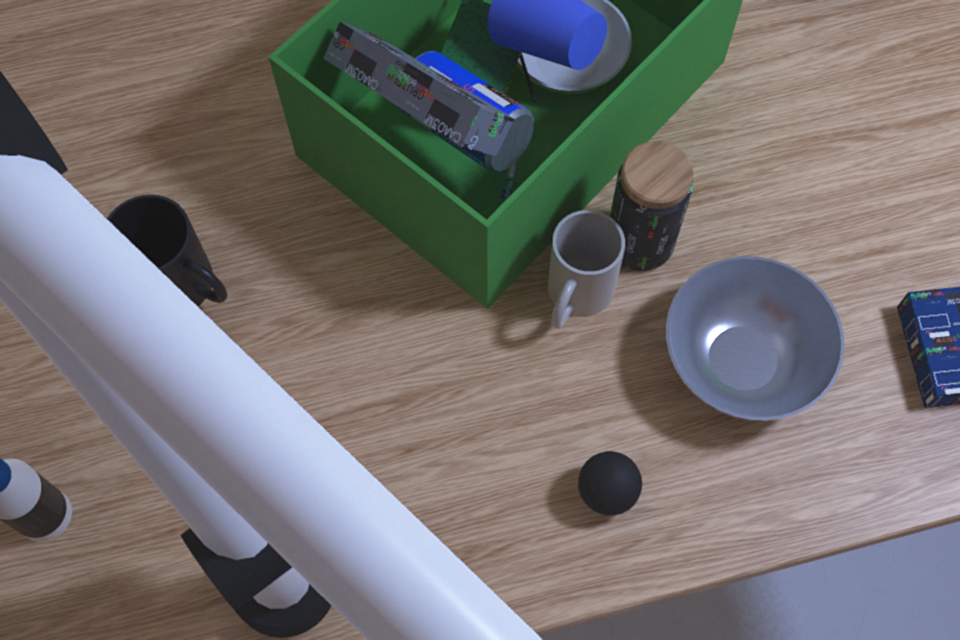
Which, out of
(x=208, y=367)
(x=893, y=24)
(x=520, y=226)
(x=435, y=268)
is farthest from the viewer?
(x=893, y=24)

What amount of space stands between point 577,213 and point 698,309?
15.2 cm

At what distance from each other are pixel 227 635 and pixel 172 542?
0.323ft

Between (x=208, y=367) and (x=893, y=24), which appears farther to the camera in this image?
(x=893, y=24)

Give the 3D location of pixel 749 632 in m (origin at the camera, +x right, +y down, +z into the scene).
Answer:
(0.431, 0.500, 1.927)

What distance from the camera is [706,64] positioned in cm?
122.5

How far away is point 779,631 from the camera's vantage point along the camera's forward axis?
1.93 meters

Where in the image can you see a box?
[419, 90]

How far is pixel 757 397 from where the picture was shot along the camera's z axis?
1.12 meters

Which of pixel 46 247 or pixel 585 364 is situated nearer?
pixel 46 247

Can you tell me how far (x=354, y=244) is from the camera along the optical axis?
119.1 centimetres

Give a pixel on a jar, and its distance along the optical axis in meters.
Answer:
(651, 202), 1.052 meters

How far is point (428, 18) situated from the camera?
125.7cm

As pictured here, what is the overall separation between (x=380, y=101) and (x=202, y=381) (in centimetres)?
77.0

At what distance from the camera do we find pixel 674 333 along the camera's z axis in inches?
43.78

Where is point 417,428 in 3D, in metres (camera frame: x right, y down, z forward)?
(-0.058, 0.100, 1.115)

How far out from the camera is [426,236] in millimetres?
1131

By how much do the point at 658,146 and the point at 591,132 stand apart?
6.1cm

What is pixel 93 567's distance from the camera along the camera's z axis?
1066 millimetres
